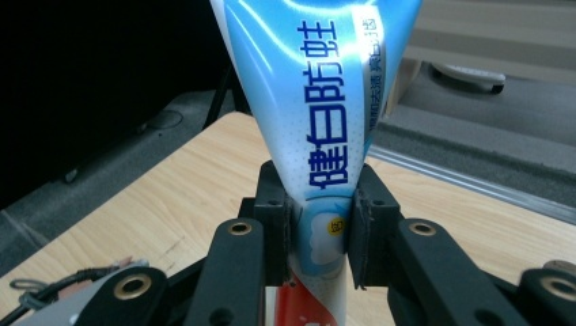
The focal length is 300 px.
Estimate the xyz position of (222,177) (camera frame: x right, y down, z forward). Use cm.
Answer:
(-10.0, 2.1, 45.8)

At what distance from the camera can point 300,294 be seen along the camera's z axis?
0.09m

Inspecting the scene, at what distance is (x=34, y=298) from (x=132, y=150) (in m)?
1.51

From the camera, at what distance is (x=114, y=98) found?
1.34 m

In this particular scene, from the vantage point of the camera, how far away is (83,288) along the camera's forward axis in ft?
0.66

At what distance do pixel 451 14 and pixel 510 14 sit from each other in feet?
0.61

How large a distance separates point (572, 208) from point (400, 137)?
658mm

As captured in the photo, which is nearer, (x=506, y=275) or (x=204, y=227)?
(x=506, y=275)

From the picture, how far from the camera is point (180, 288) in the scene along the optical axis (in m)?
0.07

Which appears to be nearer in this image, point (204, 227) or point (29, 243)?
point (204, 227)

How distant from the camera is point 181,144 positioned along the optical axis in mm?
1561

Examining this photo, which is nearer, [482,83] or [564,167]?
[564,167]

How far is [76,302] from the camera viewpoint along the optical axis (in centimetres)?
18.7

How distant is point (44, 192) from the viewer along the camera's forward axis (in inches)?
53.54

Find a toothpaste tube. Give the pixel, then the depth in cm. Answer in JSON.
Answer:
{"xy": [319, 102], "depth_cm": 7.6}

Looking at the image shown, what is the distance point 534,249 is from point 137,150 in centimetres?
163.4

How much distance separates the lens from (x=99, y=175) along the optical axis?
1.43m

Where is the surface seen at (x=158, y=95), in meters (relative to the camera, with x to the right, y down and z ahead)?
(-0.665, -0.353, 1.522)
